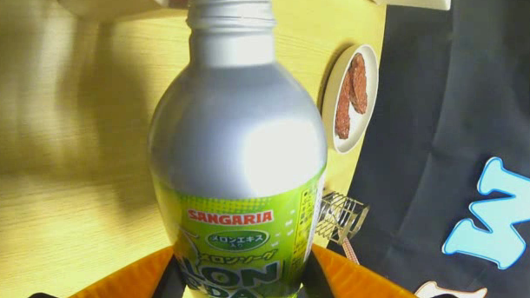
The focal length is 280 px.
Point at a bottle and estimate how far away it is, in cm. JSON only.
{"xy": [237, 152], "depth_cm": 7.7}
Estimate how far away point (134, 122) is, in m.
0.235
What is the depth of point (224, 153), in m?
0.077
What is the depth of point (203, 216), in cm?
8.5
